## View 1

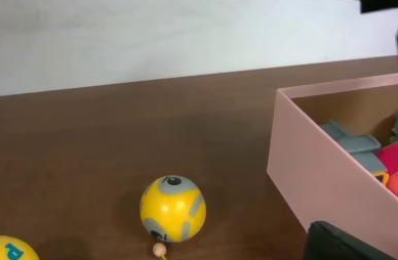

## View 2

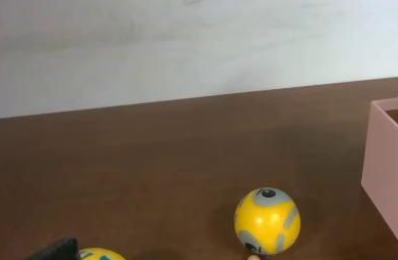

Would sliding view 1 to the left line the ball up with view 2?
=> no
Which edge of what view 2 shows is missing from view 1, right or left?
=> left
